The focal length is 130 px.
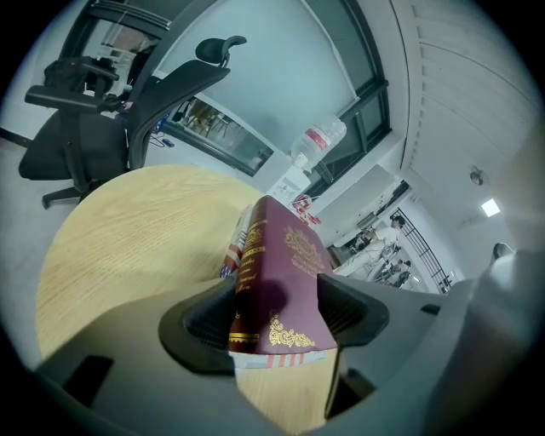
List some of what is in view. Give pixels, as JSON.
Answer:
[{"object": "maroon cover", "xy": [293, 255]}]

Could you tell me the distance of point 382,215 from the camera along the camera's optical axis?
621.8 centimetres

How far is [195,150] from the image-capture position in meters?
0.925

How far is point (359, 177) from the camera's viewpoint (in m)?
1.820

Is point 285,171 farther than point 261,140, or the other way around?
point 261,140

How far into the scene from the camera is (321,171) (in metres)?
1.819

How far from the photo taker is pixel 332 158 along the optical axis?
201.2cm

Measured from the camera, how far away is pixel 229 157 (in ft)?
4.010

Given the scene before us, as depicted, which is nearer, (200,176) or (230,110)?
(200,176)

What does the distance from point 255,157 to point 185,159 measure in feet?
2.894

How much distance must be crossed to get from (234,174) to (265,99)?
0.756m

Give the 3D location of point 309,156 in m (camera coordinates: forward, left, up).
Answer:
(0.870, -0.258, 0.441)

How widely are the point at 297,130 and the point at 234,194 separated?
4.475 feet

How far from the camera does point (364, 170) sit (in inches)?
70.06

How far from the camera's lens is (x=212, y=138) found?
110.3 centimetres

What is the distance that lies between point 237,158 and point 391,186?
7.299 feet

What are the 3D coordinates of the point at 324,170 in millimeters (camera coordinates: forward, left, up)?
(1818, -770, 699)
